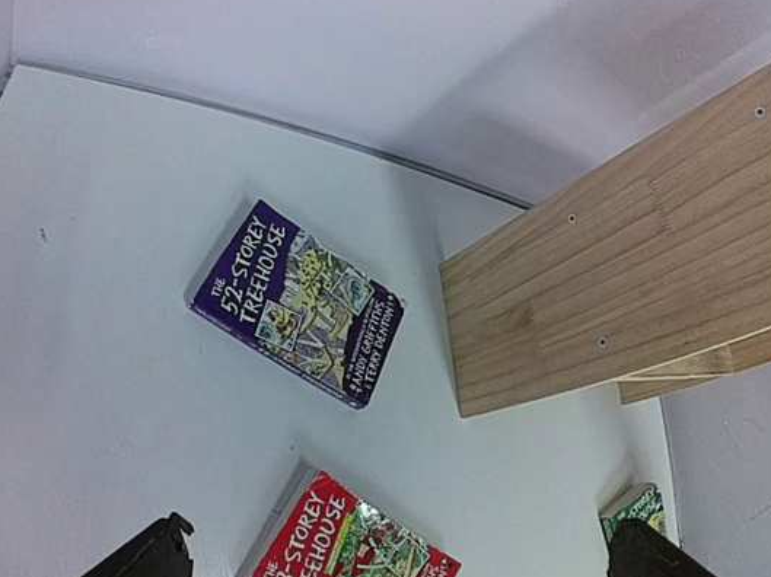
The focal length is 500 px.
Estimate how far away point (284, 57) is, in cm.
48.6
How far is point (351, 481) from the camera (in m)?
0.461
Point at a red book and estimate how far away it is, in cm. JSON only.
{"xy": [331, 561], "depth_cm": 40.1}
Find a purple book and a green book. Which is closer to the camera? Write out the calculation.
Purple book: pixel (279, 292), depth ≈ 46.5 cm
Green book: pixel (642, 503), depth ≈ 68.9 cm
Compare the depths: 46.5 < 68.9
Closer to the camera: purple book
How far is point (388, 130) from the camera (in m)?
0.628
